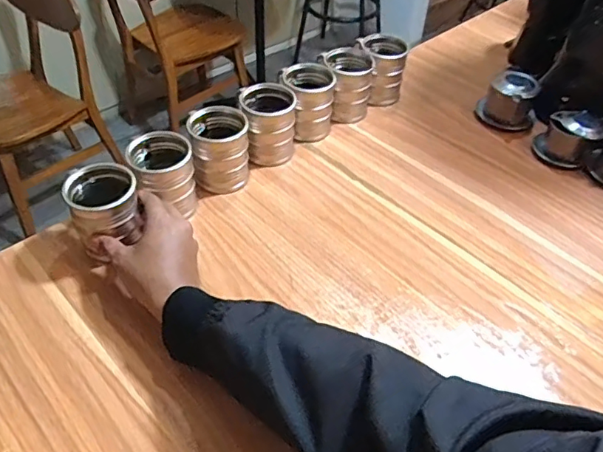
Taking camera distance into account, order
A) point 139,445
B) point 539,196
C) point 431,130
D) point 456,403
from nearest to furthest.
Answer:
point 456,403 → point 139,445 → point 539,196 → point 431,130

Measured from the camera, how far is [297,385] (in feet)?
1.285

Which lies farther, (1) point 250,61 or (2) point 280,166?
(1) point 250,61

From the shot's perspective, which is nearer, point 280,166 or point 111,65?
point 280,166

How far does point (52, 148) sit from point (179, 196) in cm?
201.5

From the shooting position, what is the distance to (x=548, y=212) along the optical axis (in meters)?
0.688

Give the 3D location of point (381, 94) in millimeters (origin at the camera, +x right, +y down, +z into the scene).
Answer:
(135, -221, 878)

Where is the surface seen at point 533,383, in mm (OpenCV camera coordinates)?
(226, 154, 506)

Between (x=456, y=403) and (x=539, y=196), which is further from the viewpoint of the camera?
(x=539, y=196)

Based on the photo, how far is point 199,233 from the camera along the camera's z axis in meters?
0.638

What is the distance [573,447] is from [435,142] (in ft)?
1.918

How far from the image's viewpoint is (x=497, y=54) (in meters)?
0.980

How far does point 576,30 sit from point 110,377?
2.774 feet

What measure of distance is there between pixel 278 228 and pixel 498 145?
1.241ft

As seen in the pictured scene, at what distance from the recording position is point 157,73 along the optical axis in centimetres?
233.4

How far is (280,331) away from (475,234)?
13.06 inches

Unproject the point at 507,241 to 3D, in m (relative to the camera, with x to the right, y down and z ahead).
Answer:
(0.256, 0.019, 0.646)

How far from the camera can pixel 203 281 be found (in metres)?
0.584

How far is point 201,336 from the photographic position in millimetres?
456

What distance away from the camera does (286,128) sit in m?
0.721

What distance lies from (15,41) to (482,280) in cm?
208.9

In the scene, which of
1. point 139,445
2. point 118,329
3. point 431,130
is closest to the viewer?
point 139,445

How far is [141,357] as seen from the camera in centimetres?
51.7
